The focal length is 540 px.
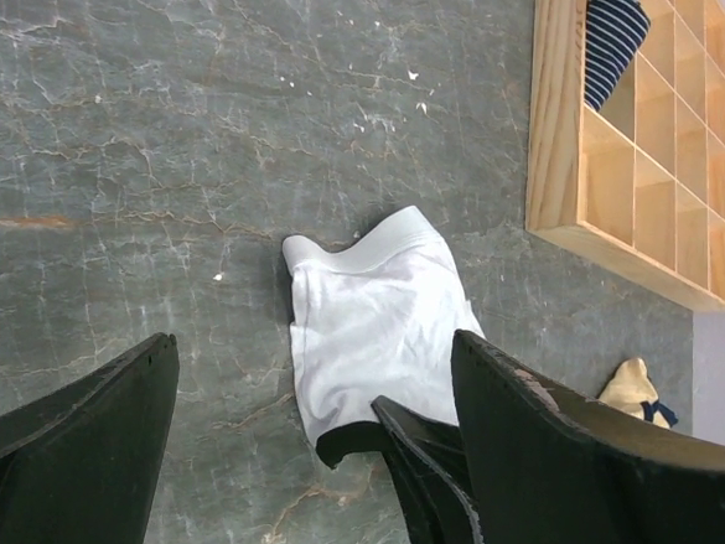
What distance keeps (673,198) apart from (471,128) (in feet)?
1.000

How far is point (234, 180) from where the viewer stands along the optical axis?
29.9 cm

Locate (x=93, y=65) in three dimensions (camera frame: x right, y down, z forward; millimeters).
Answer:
(-131, -100, 250)

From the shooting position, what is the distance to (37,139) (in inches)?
9.06

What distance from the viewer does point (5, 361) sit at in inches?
8.45

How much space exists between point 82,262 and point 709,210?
2.408ft

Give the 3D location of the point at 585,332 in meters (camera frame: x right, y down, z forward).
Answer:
(0.225, 0.062, 0.563)

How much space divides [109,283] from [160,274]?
26 millimetres

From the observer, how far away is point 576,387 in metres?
0.541

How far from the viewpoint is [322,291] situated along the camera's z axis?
0.294 metres

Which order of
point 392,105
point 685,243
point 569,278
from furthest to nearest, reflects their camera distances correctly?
point 685,243
point 569,278
point 392,105

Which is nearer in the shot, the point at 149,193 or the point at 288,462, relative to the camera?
the point at 149,193

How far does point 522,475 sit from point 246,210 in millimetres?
235

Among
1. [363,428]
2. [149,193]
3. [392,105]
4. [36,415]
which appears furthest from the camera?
[392,105]

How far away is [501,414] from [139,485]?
78mm

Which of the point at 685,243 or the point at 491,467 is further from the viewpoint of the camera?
the point at 685,243

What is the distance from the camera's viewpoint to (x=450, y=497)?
0.778 ft

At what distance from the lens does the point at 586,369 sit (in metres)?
0.560

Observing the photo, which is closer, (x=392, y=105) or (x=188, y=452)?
(x=188, y=452)

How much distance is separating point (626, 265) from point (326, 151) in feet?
1.256

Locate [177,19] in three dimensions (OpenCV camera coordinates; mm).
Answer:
(-100, -136, 282)

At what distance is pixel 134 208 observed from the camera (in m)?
0.258

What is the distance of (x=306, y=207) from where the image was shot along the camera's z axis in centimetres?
33.2
